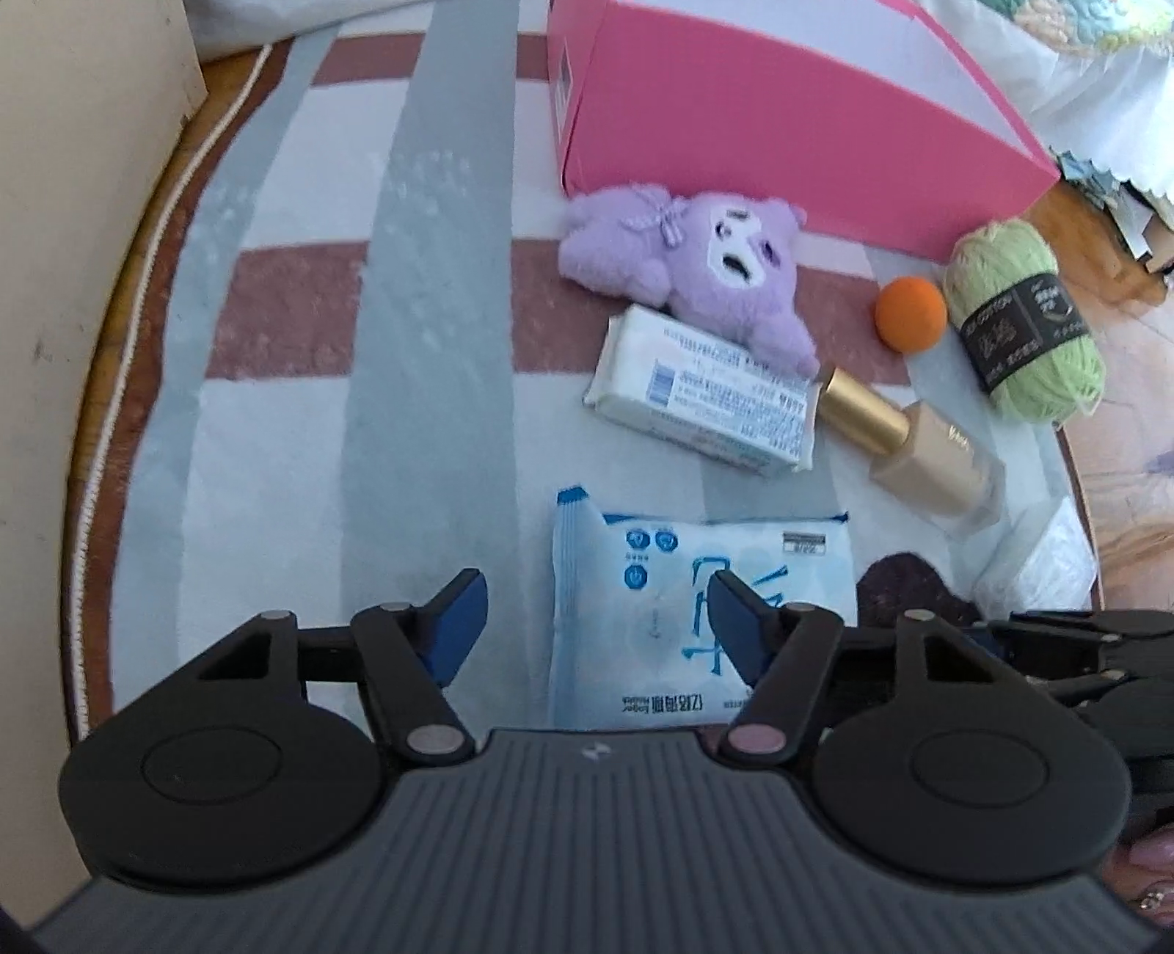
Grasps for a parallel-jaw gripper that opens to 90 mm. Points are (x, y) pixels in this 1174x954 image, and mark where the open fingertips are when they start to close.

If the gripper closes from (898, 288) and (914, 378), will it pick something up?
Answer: Yes

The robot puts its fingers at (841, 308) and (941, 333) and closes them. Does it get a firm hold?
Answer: Yes

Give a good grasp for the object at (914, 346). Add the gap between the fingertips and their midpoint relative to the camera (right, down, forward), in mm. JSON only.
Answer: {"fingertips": [[875, 280], [908, 376]], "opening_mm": 59, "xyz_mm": [158, -68, 254]}

